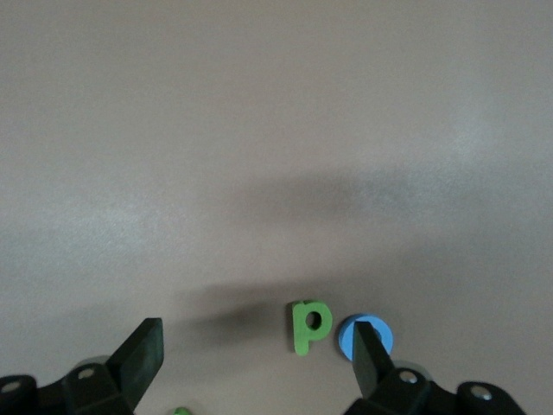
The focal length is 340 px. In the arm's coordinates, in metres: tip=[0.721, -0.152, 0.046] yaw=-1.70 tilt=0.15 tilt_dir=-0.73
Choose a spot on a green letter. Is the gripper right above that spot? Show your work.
Green letter: pixel (315, 330)
Spot straight below the gripper: (257, 311)
Offset right in the picture ≈ 0.037 m
Offset up in the picture ≈ -0.011 m
Picture right, in the arm's axes = (cos(yaw), sin(yaw)) = (cos(-1.70), sin(-1.70)) = (-0.129, -0.992)
Picture up, in the arm's axes = (-sin(yaw), cos(yaw)) = (0.992, -0.129)
Move = offset right × picture right + offset up × picture up = 0.037 × (-0.129, -0.992) + (-0.011) × (0.992, -0.129) = (-0.016, -0.035) m
New position = tip + move = (0.721, -0.152) + (-0.016, -0.035) = (0.705, -0.187) m
Distance to move = √((-0.016)² + (-0.035)²) = 0.038 m
Lined up (within 0.02 m)? 0.038 ≥ 0.02, so no
